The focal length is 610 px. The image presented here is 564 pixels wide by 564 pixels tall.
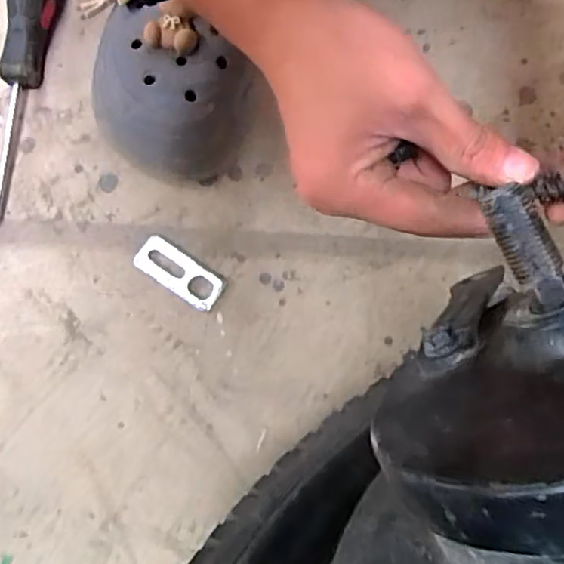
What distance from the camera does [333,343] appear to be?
0.38 metres

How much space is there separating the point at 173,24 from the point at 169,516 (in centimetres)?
29.0

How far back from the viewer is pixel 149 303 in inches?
15.11

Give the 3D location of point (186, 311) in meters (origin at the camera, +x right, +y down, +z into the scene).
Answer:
(-0.060, 0.018, 0.383)

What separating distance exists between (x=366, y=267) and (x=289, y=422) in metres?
0.11

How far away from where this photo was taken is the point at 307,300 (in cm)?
38.3

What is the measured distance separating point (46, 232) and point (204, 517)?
0.20 m

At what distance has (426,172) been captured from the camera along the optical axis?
0.26 metres

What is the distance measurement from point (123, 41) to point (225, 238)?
0.14 meters

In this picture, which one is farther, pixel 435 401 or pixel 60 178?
pixel 60 178

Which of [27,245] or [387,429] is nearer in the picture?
[387,429]

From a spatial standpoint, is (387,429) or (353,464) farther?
(353,464)

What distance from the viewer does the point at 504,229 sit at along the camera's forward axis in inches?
6.52

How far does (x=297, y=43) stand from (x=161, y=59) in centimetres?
15.4

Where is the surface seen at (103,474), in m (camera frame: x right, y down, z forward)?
(-0.106, 0.113, 0.368)

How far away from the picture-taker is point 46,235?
391 mm

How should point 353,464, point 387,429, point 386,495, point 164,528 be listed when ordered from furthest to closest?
point 164,528
point 353,464
point 386,495
point 387,429

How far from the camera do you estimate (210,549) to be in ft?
0.89

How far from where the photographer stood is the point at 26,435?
1.222ft

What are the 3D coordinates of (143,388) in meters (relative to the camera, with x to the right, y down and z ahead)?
(-0.085, 0.064, 0.376)

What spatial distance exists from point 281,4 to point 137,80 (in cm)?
15.2

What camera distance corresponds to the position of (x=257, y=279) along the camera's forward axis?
1.265 feet

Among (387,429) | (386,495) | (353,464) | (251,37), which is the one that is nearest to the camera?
(387,429)
